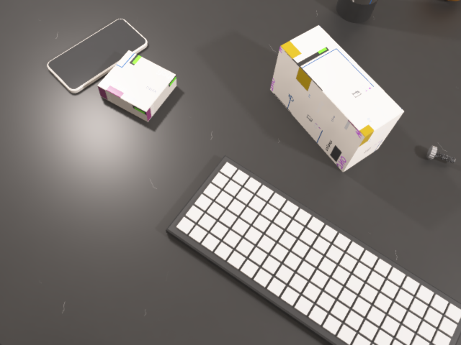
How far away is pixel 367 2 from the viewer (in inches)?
29.45

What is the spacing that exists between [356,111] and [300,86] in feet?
0.286

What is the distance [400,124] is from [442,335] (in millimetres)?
297

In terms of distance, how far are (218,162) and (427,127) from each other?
31.1 cm

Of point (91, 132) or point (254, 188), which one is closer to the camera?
point (254, 188)

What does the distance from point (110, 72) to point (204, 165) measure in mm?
188

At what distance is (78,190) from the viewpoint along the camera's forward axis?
62.8cm

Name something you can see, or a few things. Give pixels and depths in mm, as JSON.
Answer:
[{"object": "box", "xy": [333, 98], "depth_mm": 599}, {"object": "bolt", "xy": [434, 153], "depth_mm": 667}]

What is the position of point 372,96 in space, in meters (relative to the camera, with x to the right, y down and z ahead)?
(0.177, -0.095, 0.604)

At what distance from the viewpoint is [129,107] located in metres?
0.673

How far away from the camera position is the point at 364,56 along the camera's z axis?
758 mm

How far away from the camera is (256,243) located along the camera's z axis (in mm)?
598

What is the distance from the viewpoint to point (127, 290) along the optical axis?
0.577 meters

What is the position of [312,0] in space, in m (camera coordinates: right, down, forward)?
(0.137, -0.286, 0.804)

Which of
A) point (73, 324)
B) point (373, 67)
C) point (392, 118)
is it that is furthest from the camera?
point (373, 67)

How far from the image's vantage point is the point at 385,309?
569 millimetres

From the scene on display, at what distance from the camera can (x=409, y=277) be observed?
591 mm

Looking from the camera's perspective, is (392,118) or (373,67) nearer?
(392,118)
